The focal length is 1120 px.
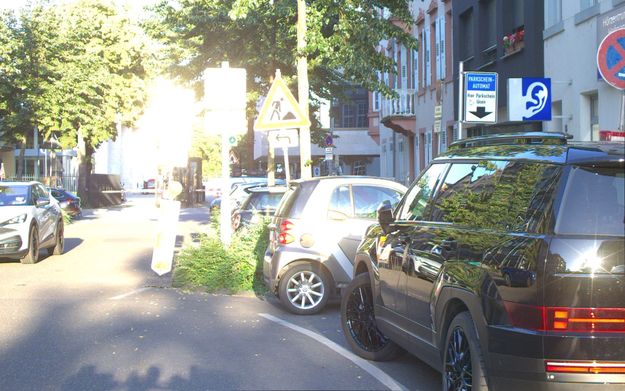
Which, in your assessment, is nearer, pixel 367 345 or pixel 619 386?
pixel 619 386

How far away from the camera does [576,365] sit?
530 centimetres

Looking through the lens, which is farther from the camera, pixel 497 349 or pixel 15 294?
pixel 15 294

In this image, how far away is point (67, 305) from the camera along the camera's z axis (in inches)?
535

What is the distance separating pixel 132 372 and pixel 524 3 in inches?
734

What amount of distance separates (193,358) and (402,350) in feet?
5.84

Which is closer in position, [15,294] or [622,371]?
[622,371]

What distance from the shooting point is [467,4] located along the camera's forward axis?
30.9 meters

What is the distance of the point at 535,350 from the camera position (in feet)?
17.7

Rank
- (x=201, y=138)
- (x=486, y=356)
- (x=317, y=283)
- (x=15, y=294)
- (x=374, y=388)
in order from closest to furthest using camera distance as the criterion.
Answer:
(x=486, y=356)
(x=374, y=388)
(x=317, y=283)
(x=15, y=294)
(x=201, y=138)

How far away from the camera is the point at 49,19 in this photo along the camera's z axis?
41673mm

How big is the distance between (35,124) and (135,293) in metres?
27.9

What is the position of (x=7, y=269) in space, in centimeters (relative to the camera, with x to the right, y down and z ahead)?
(-550, 140, 2023)

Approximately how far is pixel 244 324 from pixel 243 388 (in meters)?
3.67

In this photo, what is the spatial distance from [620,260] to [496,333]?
83 centimetres

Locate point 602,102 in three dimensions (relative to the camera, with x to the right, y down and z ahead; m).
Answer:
(5.31, -1.61, 20.33)

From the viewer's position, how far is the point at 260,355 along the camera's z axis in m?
9.43

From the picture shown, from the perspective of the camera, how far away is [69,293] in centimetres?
1533

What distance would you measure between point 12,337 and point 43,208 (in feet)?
36.1

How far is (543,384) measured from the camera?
18.1 ft

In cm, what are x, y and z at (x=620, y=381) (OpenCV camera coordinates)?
(149, 91, 536)

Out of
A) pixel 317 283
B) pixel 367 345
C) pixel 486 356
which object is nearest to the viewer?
pixel 486 356

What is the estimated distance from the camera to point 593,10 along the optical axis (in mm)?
20358
